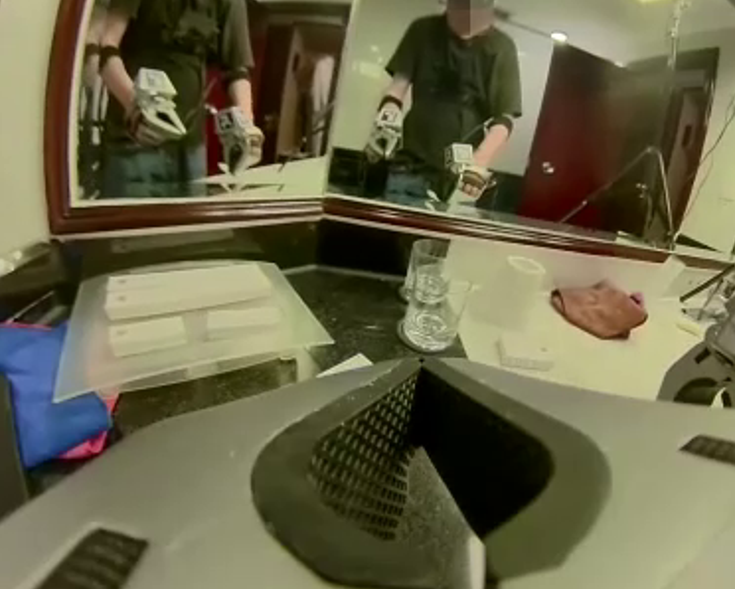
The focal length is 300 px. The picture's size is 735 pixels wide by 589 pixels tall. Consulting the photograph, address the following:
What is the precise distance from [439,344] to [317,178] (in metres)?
0.319

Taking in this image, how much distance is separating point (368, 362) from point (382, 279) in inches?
8.77

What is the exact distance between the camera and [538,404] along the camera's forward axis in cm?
6.8

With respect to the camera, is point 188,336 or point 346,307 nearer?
point 188,336

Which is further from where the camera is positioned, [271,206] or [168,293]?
[271,206]

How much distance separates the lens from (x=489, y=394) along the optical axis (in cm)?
8.0

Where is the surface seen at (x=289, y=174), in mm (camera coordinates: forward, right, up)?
(431, -125, 178)

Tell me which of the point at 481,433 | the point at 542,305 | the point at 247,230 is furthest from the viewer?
the point at 542,305

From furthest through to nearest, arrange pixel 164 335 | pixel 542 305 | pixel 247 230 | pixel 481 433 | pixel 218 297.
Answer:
1. pixel 542 305
2. pixel 247 230
3. pixel 218 297
4. pixel 164 335
5. pixel 481 433

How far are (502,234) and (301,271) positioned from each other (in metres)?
0.373

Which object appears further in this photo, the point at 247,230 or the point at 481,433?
the point at 247,230

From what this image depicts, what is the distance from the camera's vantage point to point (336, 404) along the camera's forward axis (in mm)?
80

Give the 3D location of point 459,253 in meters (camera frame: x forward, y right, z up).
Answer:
(0.530, 0.169, 0.071)

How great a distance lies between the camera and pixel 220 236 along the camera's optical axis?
413mm

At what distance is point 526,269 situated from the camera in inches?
16.49

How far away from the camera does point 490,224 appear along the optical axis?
50.2cm

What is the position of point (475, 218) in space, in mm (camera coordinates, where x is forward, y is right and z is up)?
(502, 194, 133)

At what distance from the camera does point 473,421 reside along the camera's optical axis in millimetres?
79

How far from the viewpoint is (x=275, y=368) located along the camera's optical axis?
1.112ft

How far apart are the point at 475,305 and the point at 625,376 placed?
0.879ft

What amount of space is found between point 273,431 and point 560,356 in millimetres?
461

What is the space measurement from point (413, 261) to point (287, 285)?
19.7cm

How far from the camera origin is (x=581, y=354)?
0.408m
